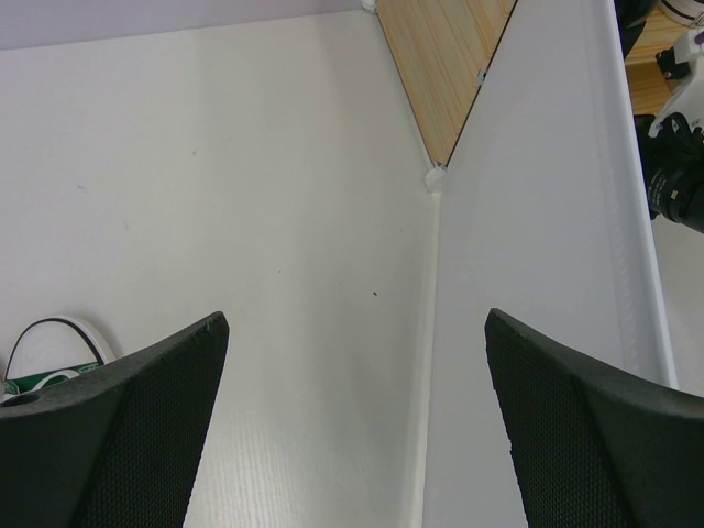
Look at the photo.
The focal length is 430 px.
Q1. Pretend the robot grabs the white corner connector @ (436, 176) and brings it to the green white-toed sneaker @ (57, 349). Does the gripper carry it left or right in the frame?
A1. left

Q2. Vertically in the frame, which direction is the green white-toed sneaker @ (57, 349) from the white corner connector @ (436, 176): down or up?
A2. down

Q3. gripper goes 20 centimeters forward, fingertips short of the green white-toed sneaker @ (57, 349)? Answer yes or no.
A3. no

